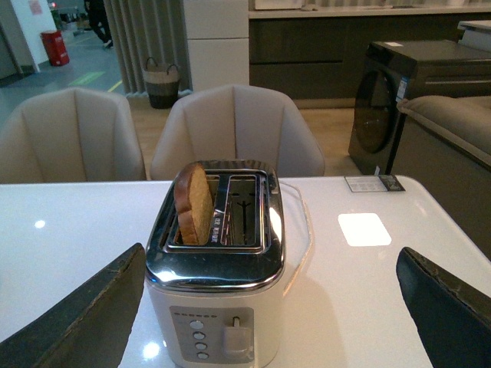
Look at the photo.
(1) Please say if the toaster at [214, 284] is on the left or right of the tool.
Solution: Easy: left.
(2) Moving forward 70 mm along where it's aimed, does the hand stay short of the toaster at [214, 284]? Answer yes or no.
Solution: Yes
